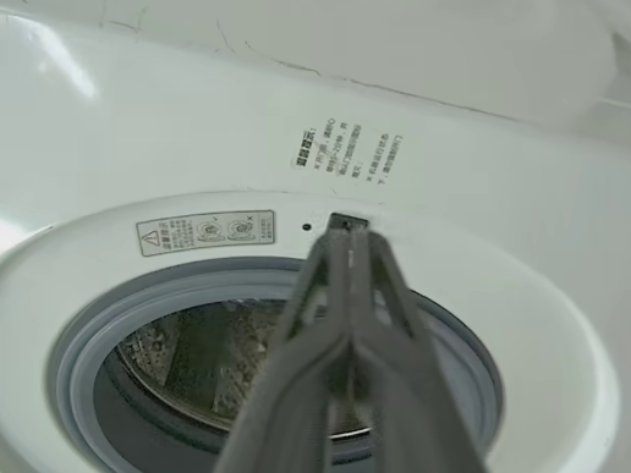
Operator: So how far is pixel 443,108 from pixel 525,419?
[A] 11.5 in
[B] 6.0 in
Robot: [A]
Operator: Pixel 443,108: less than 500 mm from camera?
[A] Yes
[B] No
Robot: [A]
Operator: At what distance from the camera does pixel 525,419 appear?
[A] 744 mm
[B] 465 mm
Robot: [B]
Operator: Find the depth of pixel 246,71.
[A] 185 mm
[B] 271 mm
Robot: [B]
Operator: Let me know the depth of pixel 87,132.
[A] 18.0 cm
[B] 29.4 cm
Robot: [B]
